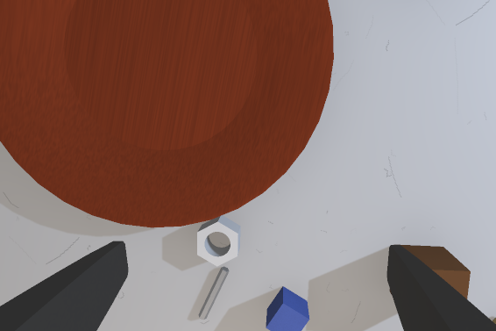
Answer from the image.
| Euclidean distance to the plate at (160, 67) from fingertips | 15 cm |
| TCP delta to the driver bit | left: 4 cm, then down: 9 cm, then forward: 10 cm |
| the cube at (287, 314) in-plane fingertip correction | right: 1 cm, then down: 10 cm |
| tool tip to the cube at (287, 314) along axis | 9 cm |
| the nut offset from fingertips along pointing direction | 11 cm |
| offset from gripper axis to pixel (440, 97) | right: 11 cm, then up: 3 cm |
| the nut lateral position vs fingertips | left: 4 cm |
